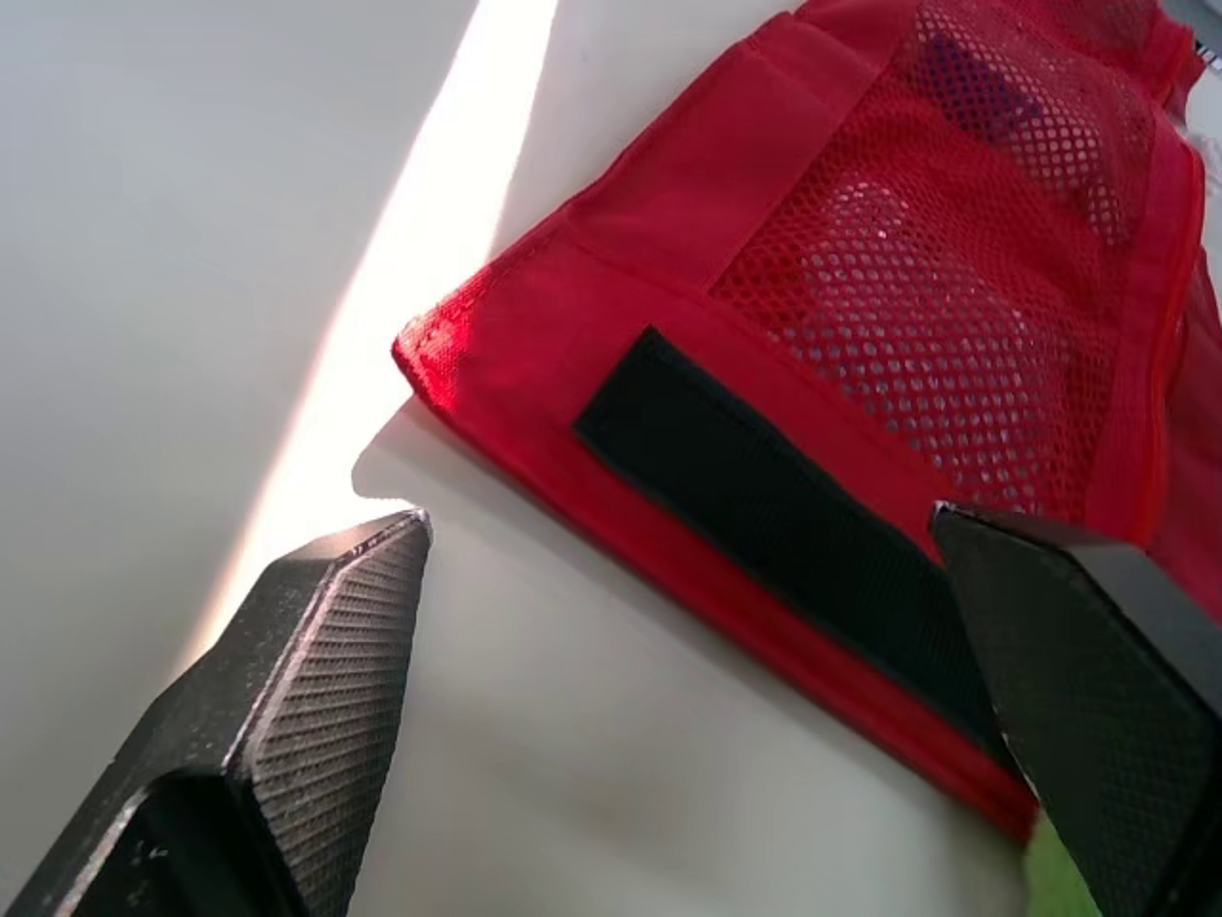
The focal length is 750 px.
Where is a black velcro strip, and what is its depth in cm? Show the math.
Location: (659, 421)
Endpoints: (785, 601), (862, 506)
Apparent size = √((862 - 785)² + (601 - 506)²) = 122 px
True size ≈ 2.0 cm
Distance from the camera = focal length × true size / apparent size = 750 × 2.0 / 122 = 12.3 cm
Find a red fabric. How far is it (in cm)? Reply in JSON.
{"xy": [898, 220], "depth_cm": 16.1}
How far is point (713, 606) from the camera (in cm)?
11.4
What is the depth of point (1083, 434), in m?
0.160
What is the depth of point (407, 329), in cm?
11.3
